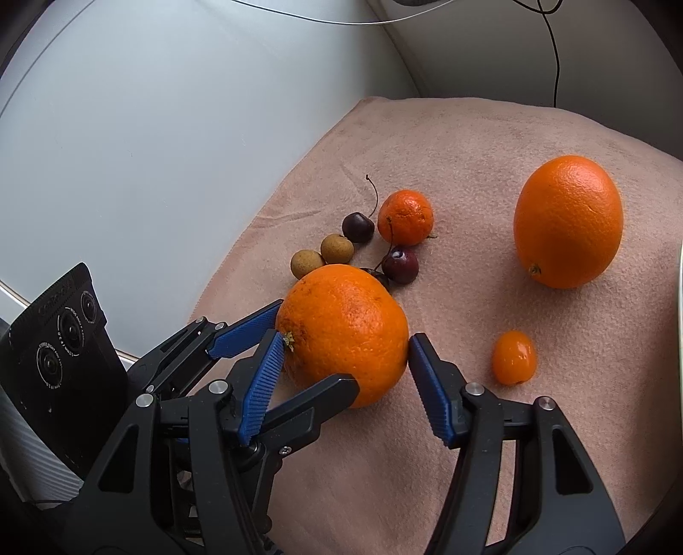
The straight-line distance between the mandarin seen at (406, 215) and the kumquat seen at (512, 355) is 4.1 inches.
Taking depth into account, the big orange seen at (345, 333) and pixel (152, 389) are 4.5 inches apart.
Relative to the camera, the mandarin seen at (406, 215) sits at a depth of 6.3 inches.
